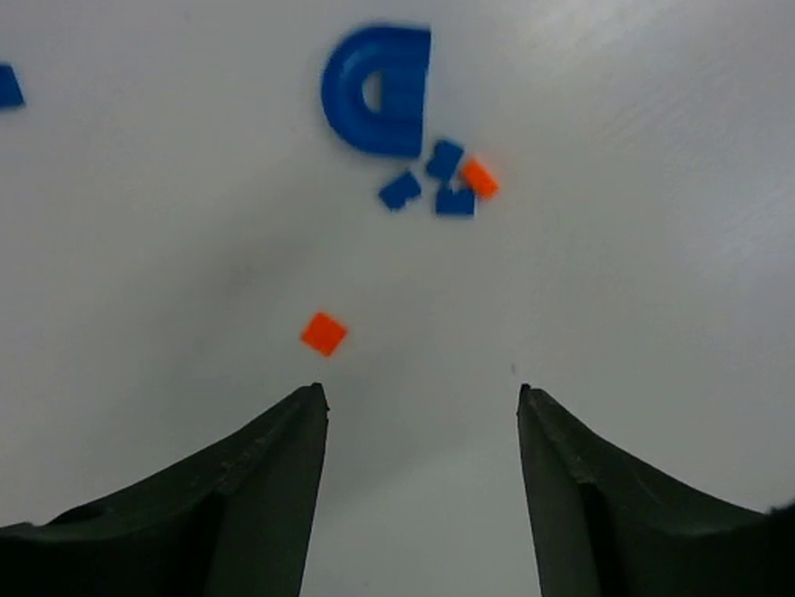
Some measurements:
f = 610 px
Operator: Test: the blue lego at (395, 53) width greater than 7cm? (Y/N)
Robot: N
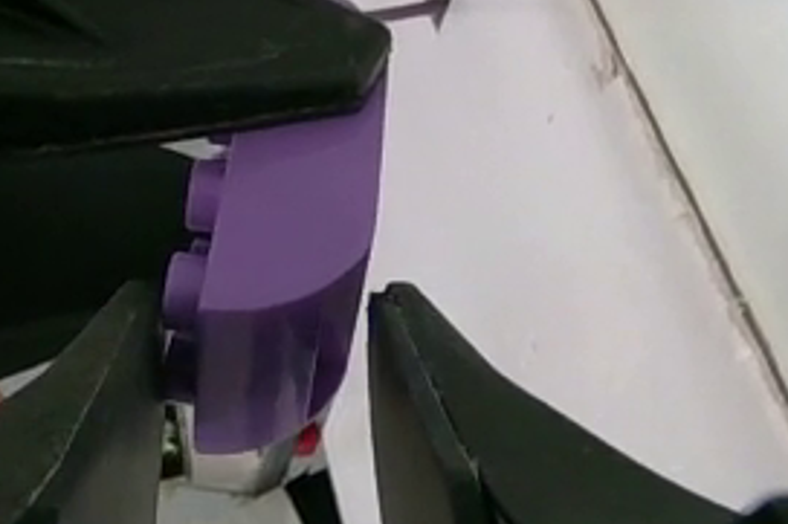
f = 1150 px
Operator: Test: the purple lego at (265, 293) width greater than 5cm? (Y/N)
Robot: N
